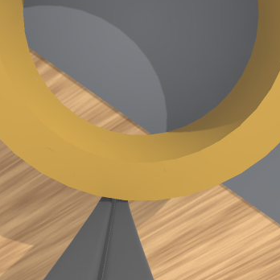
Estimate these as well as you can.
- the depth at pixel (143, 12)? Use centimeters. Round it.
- 10 cm
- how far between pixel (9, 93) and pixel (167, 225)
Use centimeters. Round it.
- 8 cm
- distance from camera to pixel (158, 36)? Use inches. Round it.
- 4 in
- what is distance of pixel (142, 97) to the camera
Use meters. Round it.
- 0.11 m
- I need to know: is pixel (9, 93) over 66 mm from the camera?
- yes
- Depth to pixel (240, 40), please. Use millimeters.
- 104 mm
